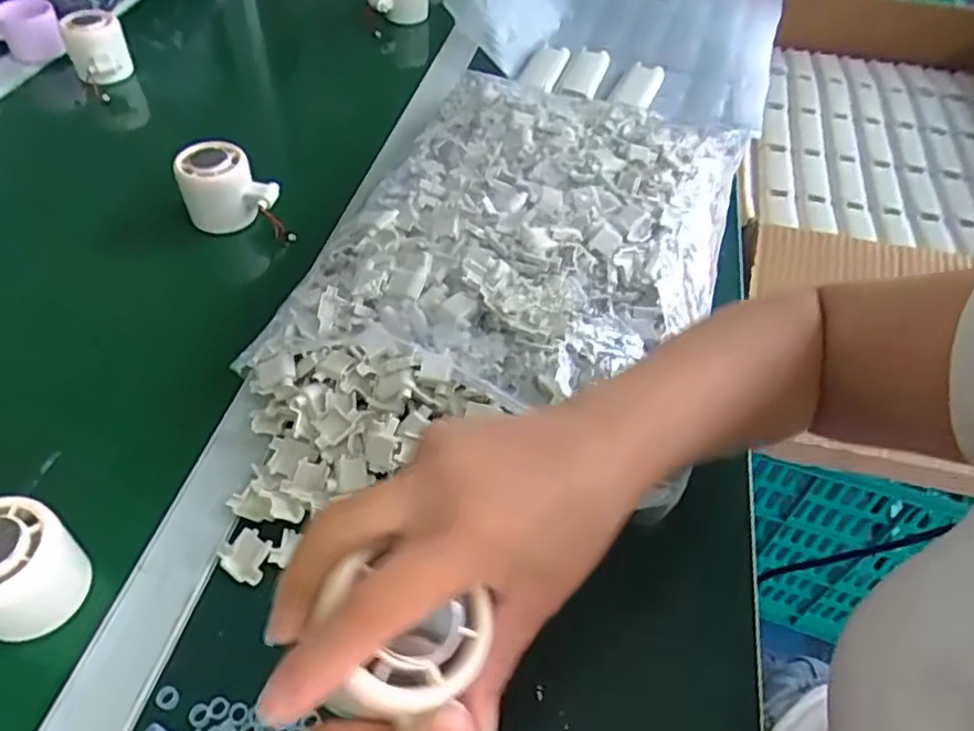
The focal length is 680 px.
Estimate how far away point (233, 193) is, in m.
0.53
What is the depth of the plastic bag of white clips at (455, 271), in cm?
52.0
